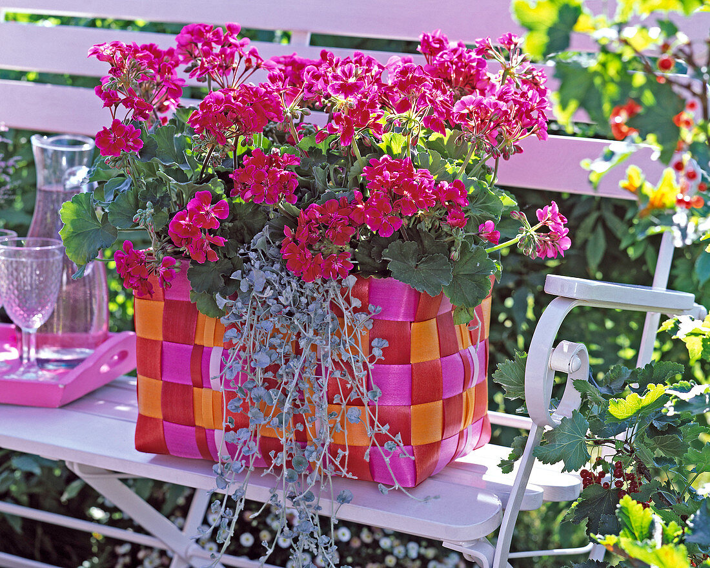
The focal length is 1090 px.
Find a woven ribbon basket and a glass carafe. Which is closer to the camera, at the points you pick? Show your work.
Woven ribbon basket: pixel (405, 380), depth ≈ 107.2 cm
Glass carafe: pixel (47, 221), depth ≈ 145.6 cm
Comparison: 107.2 < 145.6
Closer to the camera: woven ribbon basket
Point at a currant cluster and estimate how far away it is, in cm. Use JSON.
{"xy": [616, 477], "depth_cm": 110.3}
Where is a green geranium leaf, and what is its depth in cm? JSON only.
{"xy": [84, 229], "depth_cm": 112.5}
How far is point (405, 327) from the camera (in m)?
1.064
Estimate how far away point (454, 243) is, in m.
1.047
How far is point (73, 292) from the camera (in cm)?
141.0
